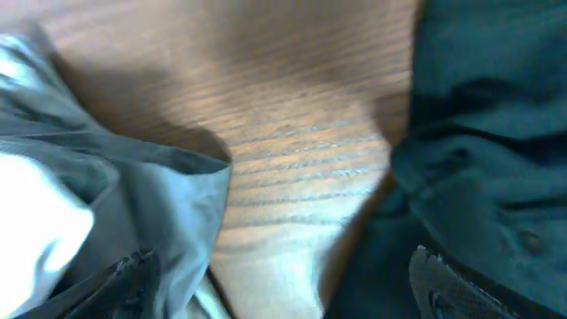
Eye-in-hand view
Q1. Left or right of the claw is the grey fabric near (152, 186)?
A1. Left for the grey fabric near (152, 186).

Q2. I'd like to know the vertical offset, gripper frame, from my fingers' line to the white garment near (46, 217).
A2. Roughly 4 millimeters up.

Q3. Along the gripper's pointing direction, how far is the fingertip plane from the white garment?
A3. Roughly 17 millimeters.

Q4. How far left or right should I steer the arm to line up with the white garment?
A4. Maybe 91 millimeters to the left.

Q5. How far away along the pointing direction is the grey fabric near (152, 186) from the gripper fingertips?
A5. That'd be 76 millimeters.

